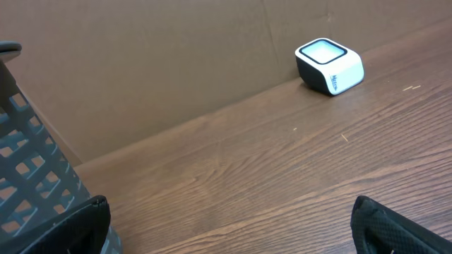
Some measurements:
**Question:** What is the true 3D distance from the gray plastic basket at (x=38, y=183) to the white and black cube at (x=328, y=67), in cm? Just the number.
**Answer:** 47.7

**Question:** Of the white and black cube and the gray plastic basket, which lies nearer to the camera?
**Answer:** gray plastic basket

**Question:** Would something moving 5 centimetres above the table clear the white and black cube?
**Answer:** No.

